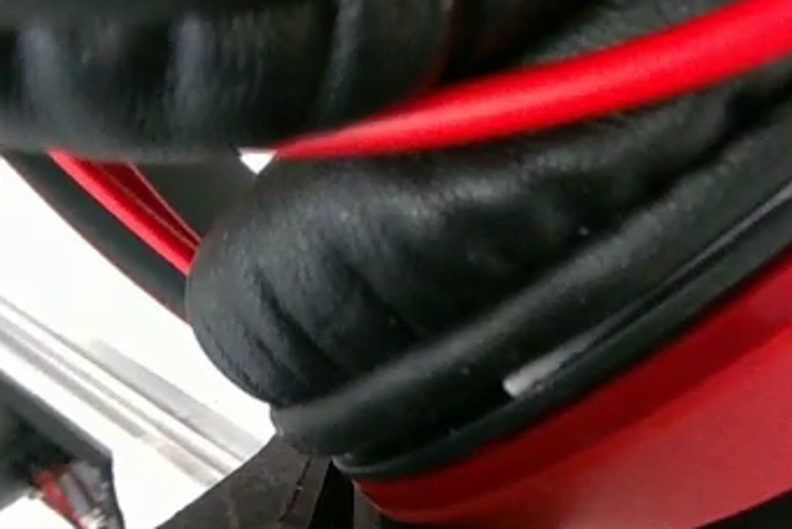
Relative to the TCP, is the headphones seen at [667, 59] off to the right?
A. Yes
B. No
Answer: A.
